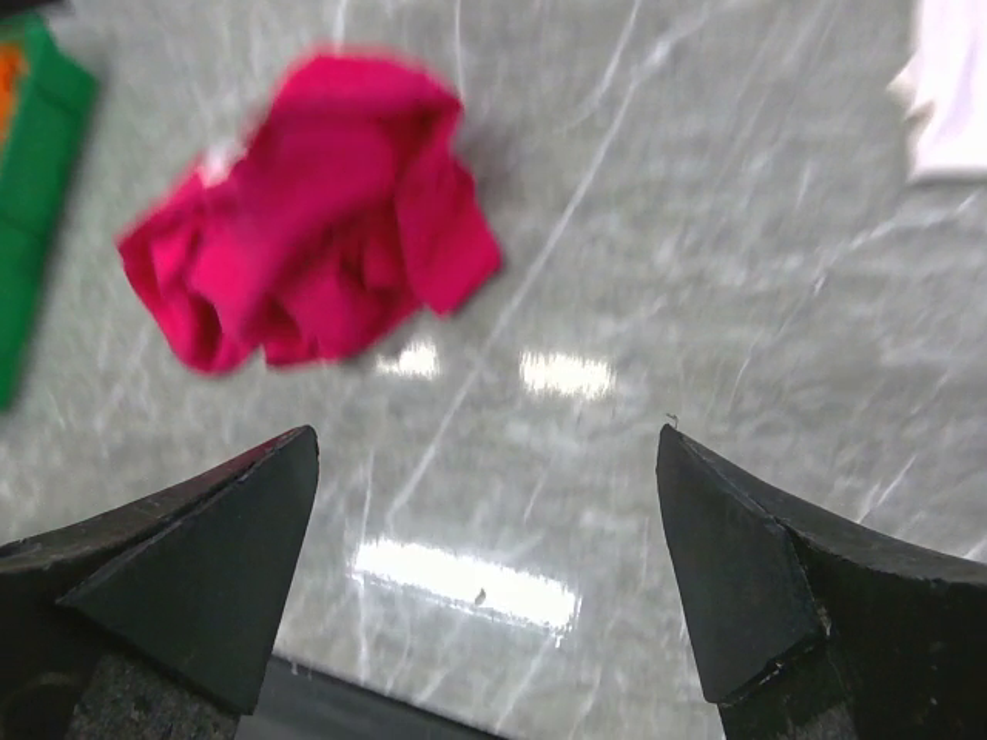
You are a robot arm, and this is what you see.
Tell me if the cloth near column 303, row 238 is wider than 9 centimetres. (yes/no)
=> yes
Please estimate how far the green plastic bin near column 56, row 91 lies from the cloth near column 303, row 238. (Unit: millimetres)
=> 398 millimetres
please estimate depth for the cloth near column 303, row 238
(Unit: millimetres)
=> 366 millimetres
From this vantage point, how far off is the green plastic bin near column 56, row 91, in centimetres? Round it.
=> 56 centimetres
